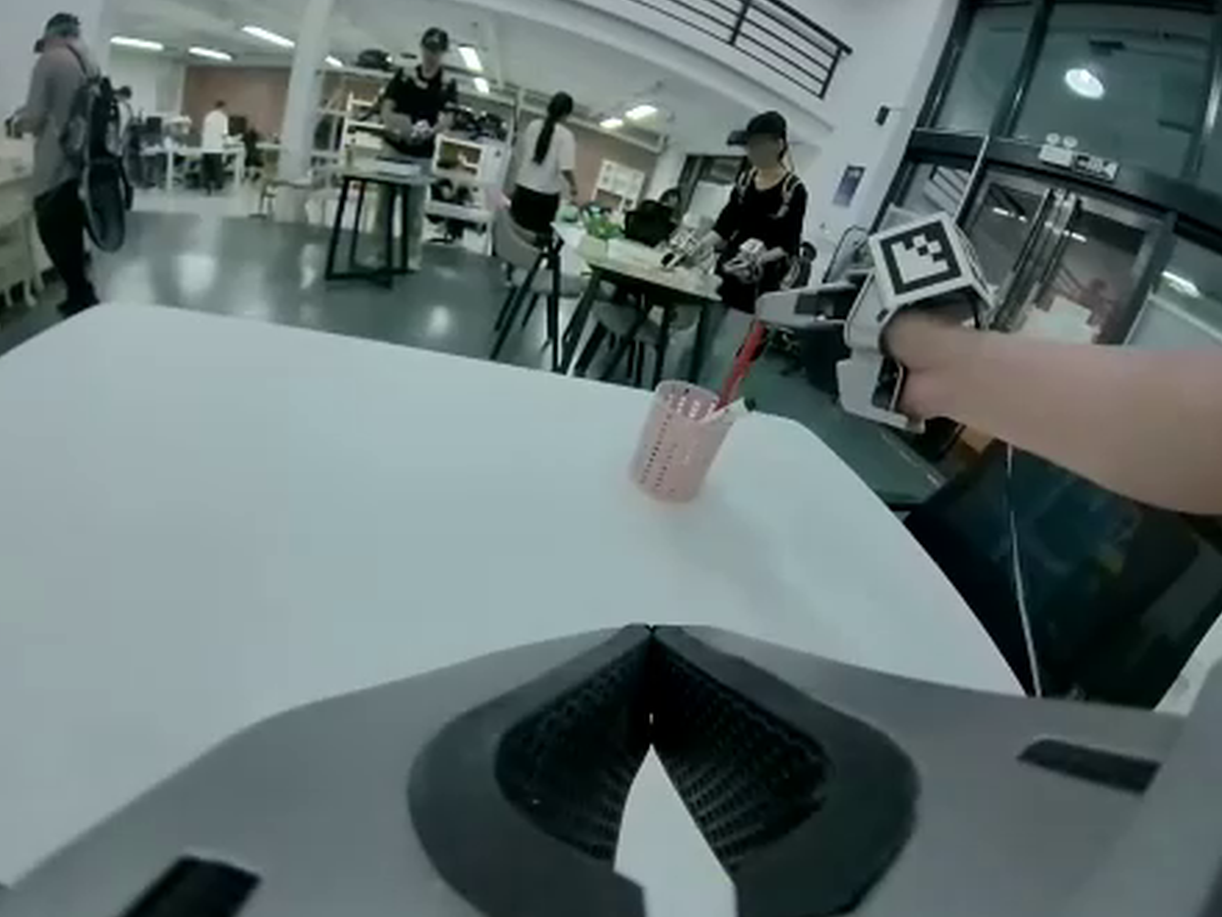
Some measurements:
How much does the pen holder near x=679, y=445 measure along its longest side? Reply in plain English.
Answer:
In real life, the pen holder near x=679, y=445 is about 12.5 centimeters long.
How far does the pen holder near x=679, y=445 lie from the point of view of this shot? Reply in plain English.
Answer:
The pen holder near x=679, y=445 is at a depth of 40.4 centimeters.
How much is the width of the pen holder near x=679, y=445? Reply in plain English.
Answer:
A grasp on the pen holder near x=679, y=445 requires a jaw opening of about 7.5 centimeters.
